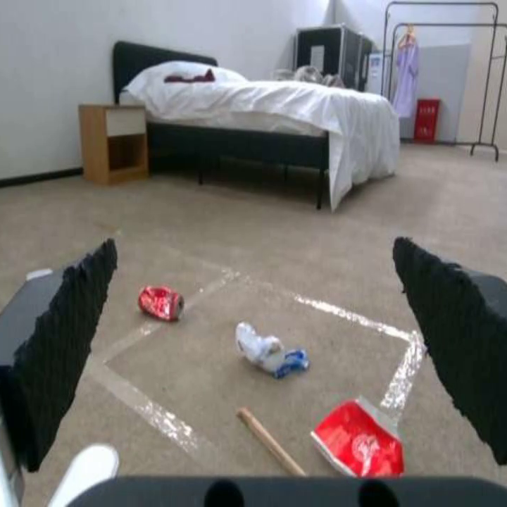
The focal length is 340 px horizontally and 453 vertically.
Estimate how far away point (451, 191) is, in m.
2.669
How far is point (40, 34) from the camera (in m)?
2.493
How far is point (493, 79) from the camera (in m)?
4.762
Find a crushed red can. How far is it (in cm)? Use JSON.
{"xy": [158, 301], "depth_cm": 103.5}
